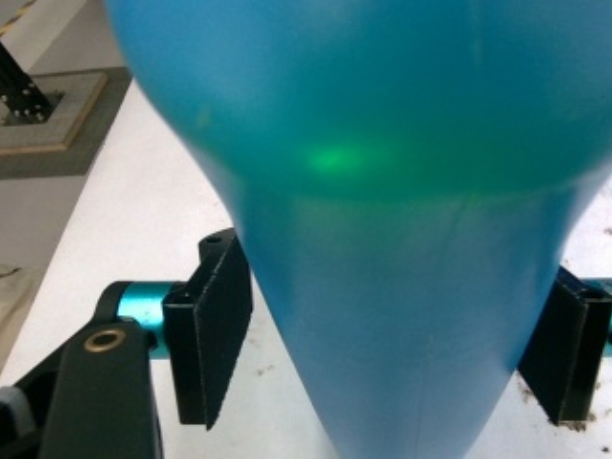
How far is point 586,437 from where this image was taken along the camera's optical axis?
0.143 meters

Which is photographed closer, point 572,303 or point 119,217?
point 572,303

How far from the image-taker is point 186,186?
0.252 metres

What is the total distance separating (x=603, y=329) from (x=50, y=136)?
1.632 meters

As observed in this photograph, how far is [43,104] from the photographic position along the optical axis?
1490mm

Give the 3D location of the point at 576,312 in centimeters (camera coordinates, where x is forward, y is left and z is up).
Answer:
(7.1, -4.8, -1.5)

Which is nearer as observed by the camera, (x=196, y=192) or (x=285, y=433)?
(x=285, y=433)

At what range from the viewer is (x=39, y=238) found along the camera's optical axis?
1.173 meters

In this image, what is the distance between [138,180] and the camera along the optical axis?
262 mm

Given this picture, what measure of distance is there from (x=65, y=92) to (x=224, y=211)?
1648 mm

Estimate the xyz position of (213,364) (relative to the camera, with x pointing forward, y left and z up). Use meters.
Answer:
(0.081, 0.018, -0.026)

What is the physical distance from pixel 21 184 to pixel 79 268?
1.342m

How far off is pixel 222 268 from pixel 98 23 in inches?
91.75

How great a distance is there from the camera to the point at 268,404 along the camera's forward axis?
0.167m

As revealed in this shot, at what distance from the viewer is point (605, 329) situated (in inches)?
2.78

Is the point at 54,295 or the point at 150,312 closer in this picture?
the point at 150,312

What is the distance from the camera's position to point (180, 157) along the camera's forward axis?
10.56 inches
